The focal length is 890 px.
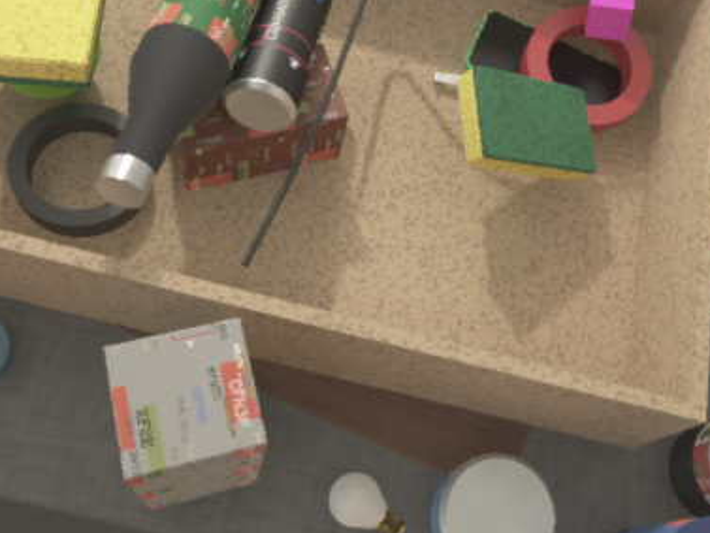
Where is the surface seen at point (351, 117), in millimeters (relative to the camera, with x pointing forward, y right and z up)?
(740, -3, 125)

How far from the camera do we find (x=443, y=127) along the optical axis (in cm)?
74.8

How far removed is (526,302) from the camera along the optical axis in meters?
0.705

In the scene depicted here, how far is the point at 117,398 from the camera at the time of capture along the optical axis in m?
0.466

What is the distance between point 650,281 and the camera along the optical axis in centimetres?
68.9

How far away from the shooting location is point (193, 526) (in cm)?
62.4

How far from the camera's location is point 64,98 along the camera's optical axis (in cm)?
71.2

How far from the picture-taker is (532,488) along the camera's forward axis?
0.625 m

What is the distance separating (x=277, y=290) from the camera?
26.87 inches

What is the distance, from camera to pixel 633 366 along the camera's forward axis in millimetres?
683

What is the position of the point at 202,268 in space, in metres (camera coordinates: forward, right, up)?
(0.681, -0.114, -0.001)

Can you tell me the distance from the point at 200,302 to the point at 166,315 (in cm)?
5.6

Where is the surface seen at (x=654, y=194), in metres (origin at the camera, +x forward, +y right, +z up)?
(0.724, 0.251, 0.059)
